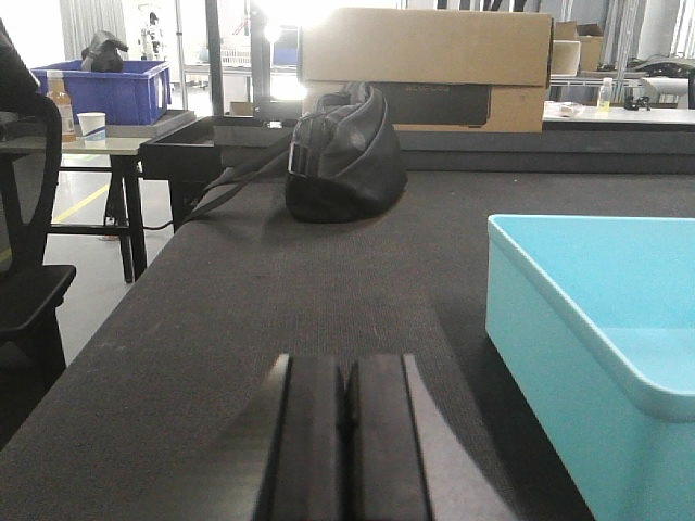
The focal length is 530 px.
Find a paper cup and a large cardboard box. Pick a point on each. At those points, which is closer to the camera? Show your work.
Paper cup: at (92, 122), depth ≈ 163.9 cm
Large cardboard box: at (452, 70), depth ≈ 118.1 cm
Compare the depths: 118.1 < 163.9
Answer: large cardboard box
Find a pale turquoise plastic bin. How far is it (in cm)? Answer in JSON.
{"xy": [592, 293], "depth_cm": 47.0}
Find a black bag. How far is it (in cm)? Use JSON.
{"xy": [345, 173], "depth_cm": 75.7}
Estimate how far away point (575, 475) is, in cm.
30.8
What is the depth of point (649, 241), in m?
0.458
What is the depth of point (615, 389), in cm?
25.0
